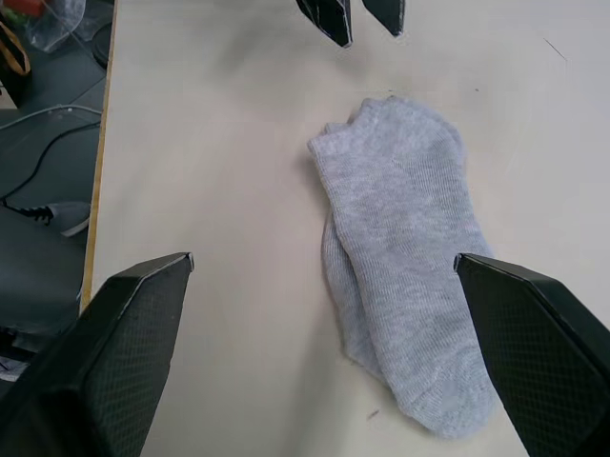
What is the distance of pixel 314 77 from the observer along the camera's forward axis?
26.5 cm

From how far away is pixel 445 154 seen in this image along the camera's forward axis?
8.55 inches

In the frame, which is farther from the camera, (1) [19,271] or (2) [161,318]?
(1) [19,271]

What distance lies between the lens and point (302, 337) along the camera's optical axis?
157 mm

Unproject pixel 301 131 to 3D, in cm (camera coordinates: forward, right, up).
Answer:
(22.9, 0.1, 5.9)

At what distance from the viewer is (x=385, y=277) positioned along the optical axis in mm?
170

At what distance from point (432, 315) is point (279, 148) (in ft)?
0.411

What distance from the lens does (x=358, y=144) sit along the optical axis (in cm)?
22.0

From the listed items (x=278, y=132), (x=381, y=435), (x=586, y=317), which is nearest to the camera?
(x=586, y=317)

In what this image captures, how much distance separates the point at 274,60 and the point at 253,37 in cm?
3.7

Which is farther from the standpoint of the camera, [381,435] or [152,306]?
[381,435]

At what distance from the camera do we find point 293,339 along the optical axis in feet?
0.513

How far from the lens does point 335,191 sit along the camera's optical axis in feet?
0.652

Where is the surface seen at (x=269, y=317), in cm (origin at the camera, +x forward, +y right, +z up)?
(16.1, -1.3, -3.9)

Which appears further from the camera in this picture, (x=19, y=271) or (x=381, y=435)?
(x=19, y=271)

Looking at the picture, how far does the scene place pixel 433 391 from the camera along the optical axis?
0.142 metres

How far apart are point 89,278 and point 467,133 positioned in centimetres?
22.7

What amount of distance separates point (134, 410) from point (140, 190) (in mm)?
156

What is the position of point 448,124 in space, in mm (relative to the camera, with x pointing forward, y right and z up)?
(235, 95, 66)

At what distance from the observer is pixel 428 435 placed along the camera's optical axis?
0.142m

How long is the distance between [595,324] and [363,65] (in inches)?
10.07

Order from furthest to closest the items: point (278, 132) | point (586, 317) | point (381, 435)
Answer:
point (278, 132), point (381, 435), point (586, 317)

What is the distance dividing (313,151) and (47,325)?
28.6cm
